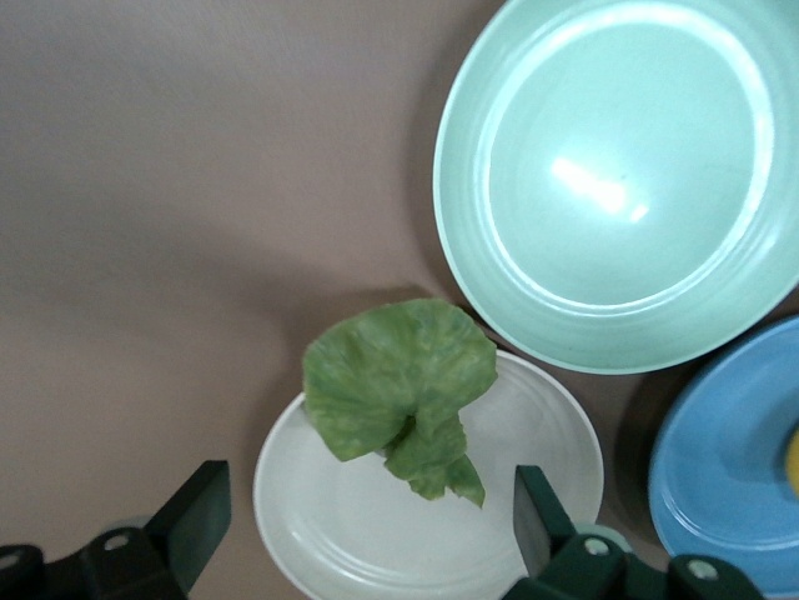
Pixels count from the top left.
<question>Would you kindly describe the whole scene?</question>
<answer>Three round plates, one mint green, one white and one blue, rest on a plain brownish surface. A green leafy item that looks like lettuce lies on the white plate, and part of something yellow shows on the blue one. The dark gripper fingers are visible along the bottom of the photo.</answer>
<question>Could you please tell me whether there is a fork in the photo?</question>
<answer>No, there is no fork in view.</answer>
<question>Across and up/down, how far is the lettuce at pixel (401, 388) from where the TCP is pointing?</question>
<answer>Go 0.009 metres right and 0.017 metres up.</answer>
<question>How far does the arm still need to advance before the fingertips are even with the lettuce at pixel (401, 388)?</question>
<answer>Estimated 0.068 metres.</answer>
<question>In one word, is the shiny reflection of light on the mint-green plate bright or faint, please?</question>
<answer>Bright</answer>
<question>In this picture, the beige plate at pixel (537, 438) is left of the gripper or right?</question>
<answer>Confirmed: right.</answer>
<question>Given the gripper's current pointing direction, how far ahead of the fingertips is the beige plate at pixel (537, 438)?</question>
<answer>Roughly 0.113 metres.</answer>
